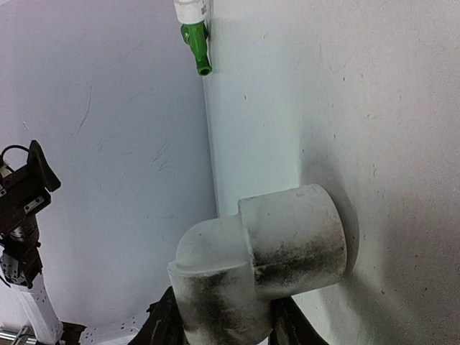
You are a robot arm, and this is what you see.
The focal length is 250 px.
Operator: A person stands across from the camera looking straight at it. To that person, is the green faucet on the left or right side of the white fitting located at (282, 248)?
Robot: Right.
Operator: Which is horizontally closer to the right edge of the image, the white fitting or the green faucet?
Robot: The white fitting.
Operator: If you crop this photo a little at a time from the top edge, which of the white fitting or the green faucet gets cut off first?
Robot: The green faucet.
